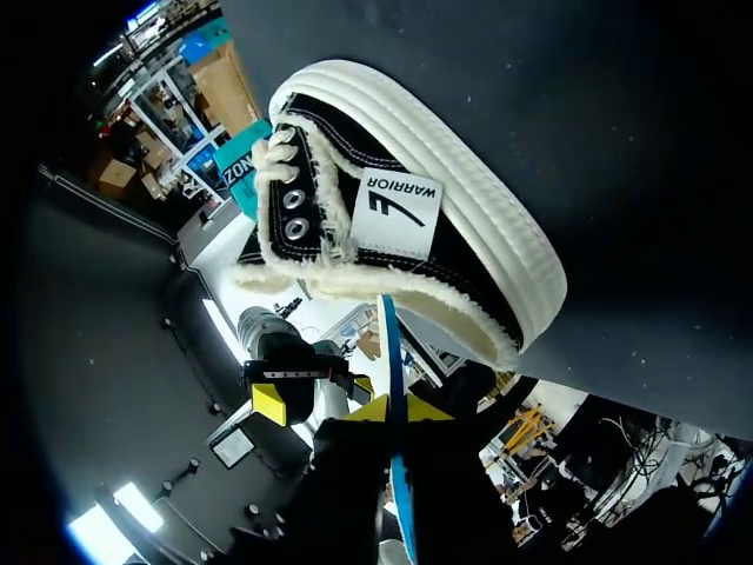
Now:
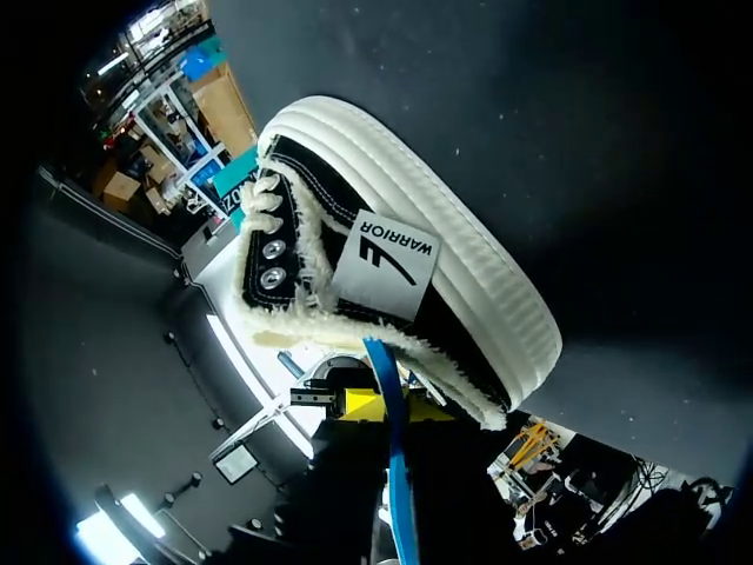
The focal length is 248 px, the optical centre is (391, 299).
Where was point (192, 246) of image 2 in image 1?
[188, 231]
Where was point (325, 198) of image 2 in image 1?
[342, 144]
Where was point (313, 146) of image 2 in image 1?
[331, 100]
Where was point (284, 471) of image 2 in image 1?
[281, 455]
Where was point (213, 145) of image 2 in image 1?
[210, 129]
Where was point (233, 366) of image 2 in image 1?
[229, 350]
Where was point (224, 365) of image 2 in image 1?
[220, 349]
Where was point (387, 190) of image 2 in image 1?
[406, 138]
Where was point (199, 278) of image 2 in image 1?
[195, 263]
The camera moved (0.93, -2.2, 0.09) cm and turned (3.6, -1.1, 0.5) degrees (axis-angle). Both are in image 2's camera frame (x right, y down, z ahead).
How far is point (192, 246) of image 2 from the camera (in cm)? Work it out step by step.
Same point in image 1: (188, 231)
Lens distortion: too large to triangulate
Estimated depth ≈ 262.0 cm
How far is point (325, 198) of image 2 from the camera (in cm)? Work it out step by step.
Same point in image 1: (342, 144)
Lens distortion: too large to triangulate
Estimated depth ≈ 11.2 cm
